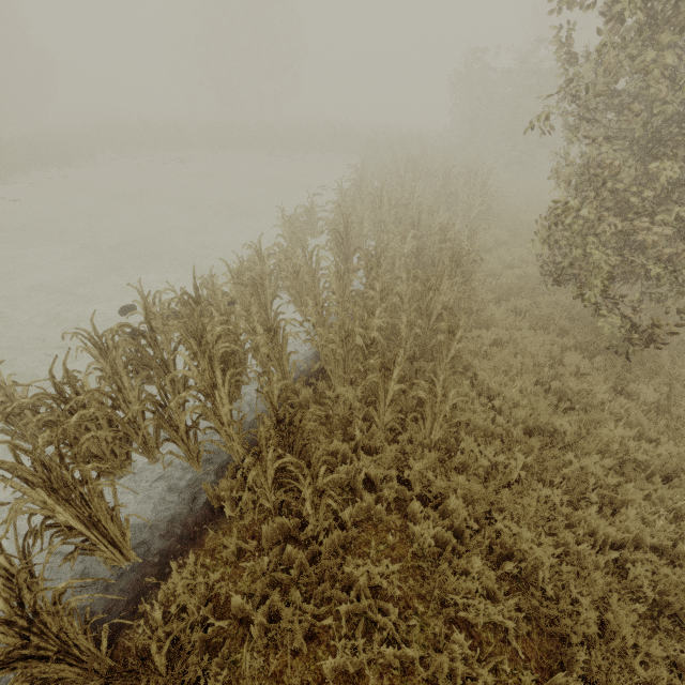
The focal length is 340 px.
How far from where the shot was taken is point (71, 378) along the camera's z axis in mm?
4000

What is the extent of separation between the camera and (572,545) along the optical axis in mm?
3816

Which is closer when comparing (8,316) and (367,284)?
(367,284)

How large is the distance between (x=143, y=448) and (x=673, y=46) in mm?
8910

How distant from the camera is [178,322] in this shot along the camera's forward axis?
499cm

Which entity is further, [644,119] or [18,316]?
[18,316]

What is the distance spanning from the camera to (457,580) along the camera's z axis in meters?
3.66

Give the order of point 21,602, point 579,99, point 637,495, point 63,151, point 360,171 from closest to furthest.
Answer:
point 21,602 → point 637,495 → point 579,99 → point 360,171 → point 63,151

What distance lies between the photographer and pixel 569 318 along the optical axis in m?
7.59

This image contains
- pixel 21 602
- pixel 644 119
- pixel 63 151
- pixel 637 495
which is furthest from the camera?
pixel 63 151

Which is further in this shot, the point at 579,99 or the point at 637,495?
the point at 579,99

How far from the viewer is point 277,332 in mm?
5277

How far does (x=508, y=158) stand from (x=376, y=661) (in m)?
23.6

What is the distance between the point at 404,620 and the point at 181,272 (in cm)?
1072

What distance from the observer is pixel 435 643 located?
10.9 feet

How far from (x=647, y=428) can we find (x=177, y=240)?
1444cm

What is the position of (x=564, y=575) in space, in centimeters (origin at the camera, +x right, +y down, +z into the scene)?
(224, 234, 345)

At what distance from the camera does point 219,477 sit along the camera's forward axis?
15.6 feet

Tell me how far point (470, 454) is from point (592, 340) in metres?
3.89

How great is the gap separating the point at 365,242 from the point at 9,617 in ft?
31.1

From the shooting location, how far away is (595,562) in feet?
12.0
